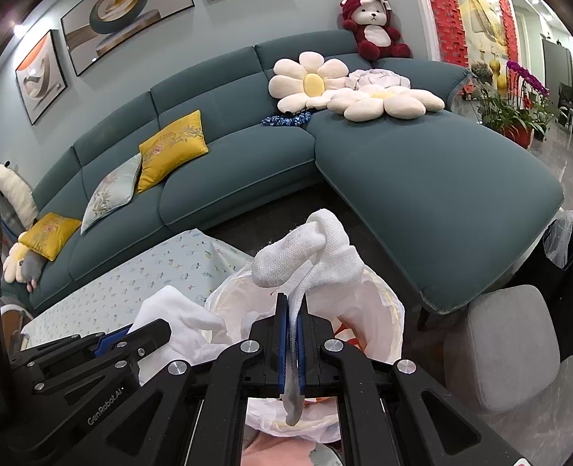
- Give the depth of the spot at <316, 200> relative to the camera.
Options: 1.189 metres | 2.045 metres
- 1.189 metres
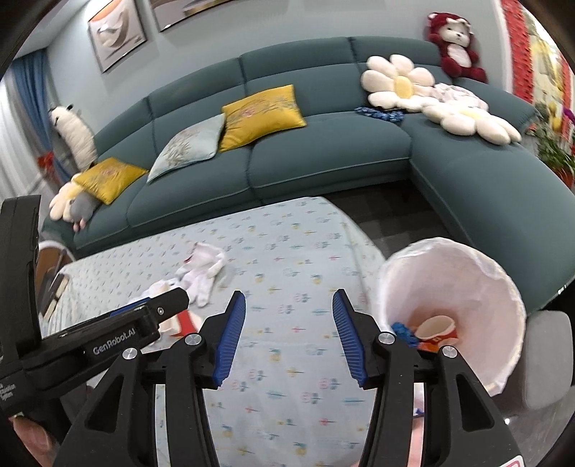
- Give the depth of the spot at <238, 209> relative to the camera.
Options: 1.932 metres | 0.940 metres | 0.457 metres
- 0.940 metres
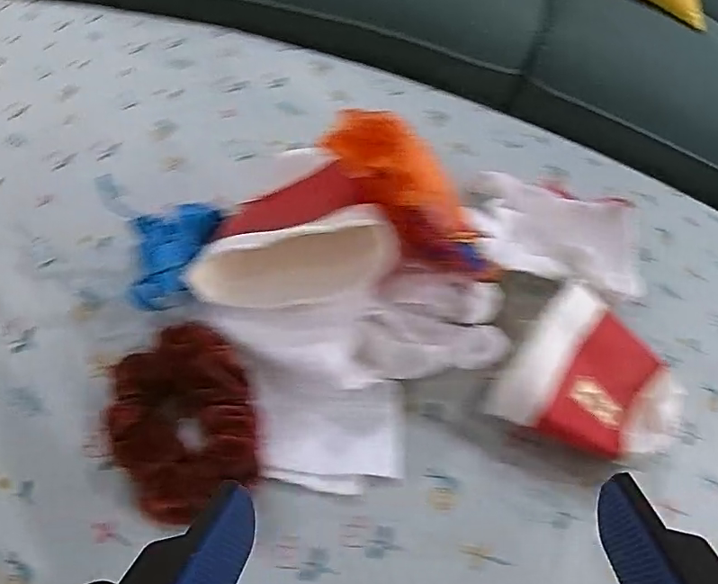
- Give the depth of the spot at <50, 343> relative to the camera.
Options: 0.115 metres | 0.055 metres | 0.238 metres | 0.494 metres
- 0.238 metres
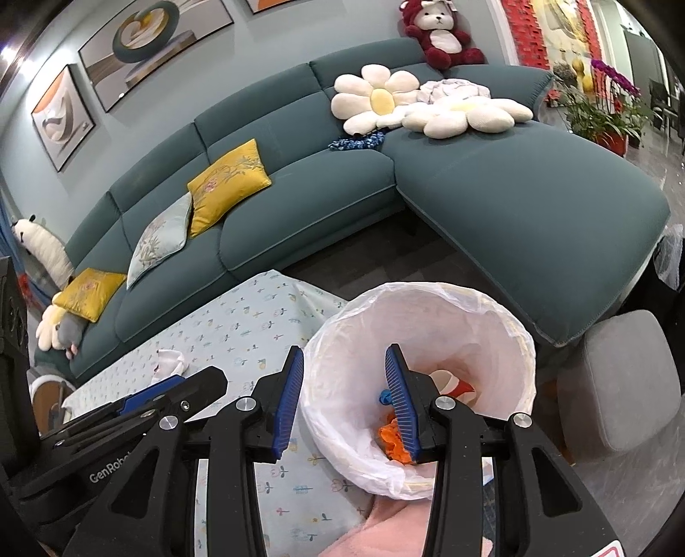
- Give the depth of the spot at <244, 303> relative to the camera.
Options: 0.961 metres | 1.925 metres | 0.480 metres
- 0.480 metres
